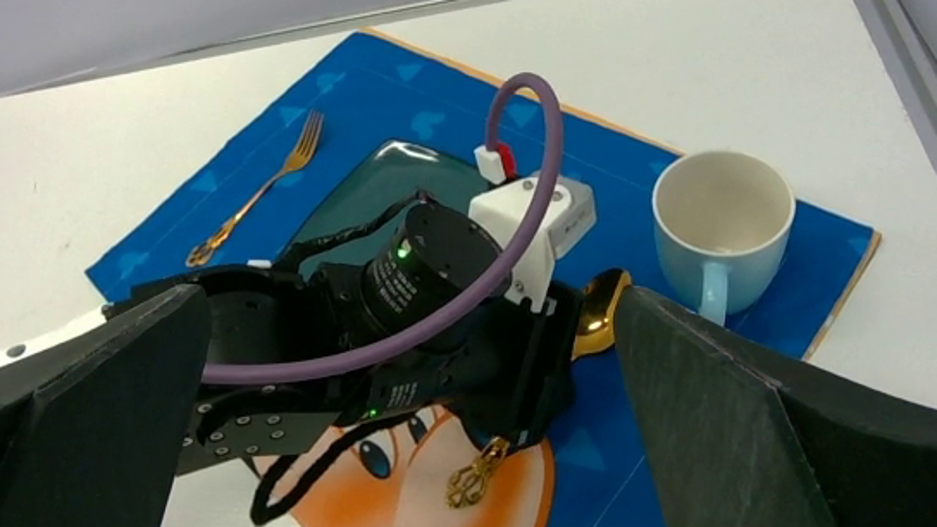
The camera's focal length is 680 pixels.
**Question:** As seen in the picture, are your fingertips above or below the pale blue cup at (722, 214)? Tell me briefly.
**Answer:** The fingertips appear below the pale blue cup at (722, 214) in the picture.

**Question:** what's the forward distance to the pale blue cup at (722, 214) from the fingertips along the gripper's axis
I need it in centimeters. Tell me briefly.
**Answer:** 22.2 cm along the approach axis.

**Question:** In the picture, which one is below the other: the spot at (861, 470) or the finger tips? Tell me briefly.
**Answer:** In the picture, the spot at (861, 470) is below the finger tips.

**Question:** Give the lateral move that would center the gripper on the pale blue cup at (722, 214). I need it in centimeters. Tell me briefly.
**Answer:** From here, 21.8 cm to the right.

